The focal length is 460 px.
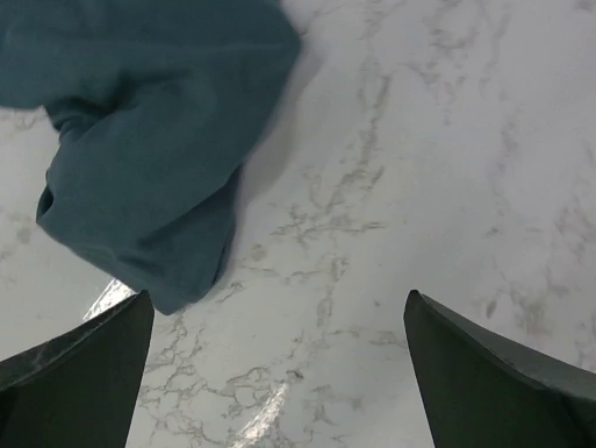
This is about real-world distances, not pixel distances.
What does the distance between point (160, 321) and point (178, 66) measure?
188 mm

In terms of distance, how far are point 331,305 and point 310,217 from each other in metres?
0.068

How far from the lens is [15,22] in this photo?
322mm

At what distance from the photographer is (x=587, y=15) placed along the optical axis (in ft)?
1.106

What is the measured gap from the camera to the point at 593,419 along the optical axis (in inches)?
2.39

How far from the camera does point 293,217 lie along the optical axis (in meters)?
0.345

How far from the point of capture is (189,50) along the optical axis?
0.291 meters

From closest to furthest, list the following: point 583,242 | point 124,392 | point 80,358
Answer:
1. point 80,358
2. point 124,392
3. point 583,242

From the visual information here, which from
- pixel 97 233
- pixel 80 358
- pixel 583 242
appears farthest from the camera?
pixel 583 242

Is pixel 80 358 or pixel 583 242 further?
pixel 583 242

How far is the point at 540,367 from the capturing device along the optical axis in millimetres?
88

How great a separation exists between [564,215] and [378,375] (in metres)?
0.176

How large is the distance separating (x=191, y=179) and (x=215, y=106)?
1.91 inches

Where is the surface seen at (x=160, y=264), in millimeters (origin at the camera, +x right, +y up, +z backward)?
(-92, -27, -302)

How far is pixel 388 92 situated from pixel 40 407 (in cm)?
31.8

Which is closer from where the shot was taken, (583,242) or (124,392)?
(124,392)

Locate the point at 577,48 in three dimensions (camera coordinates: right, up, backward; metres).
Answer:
(0.201, 0.126, -0.336)

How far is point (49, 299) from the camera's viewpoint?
1.169ft

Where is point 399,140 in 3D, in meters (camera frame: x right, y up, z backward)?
(0.075, 0.062, -0.342)

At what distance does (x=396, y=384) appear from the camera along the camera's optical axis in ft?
1.087

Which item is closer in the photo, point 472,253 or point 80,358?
point 80,358

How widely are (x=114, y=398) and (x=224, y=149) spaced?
205mm

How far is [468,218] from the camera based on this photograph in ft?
1.098
